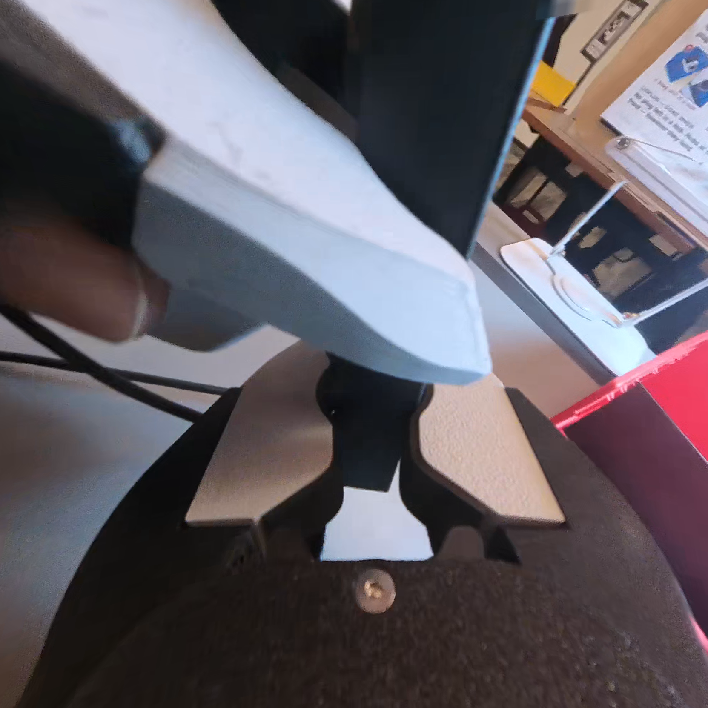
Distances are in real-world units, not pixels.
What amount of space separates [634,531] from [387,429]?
55 millimetres

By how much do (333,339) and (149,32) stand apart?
0.04 m

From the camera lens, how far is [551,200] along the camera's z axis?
8.504 feet

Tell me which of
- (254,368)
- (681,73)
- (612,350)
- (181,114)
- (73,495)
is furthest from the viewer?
(612,350)

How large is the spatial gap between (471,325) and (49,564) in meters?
0.18

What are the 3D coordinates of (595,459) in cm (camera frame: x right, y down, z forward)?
(19.9, 8.5, 26.9)

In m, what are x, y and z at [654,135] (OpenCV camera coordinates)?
(0.305, -0.223, 0.323)

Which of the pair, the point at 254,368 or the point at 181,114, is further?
the point at 254,368

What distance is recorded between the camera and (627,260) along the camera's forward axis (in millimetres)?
2439

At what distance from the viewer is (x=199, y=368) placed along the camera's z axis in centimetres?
20.5

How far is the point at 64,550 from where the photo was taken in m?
0.14

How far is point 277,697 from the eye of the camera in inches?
1.64

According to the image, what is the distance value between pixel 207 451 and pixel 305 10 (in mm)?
95

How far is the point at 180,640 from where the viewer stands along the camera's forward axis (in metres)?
0.05

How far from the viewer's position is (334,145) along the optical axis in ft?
0.15

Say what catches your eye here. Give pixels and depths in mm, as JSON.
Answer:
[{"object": "red bin", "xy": [691, 449], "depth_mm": 213}]

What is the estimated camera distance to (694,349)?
0.33m

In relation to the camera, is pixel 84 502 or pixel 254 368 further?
pixel 254 368
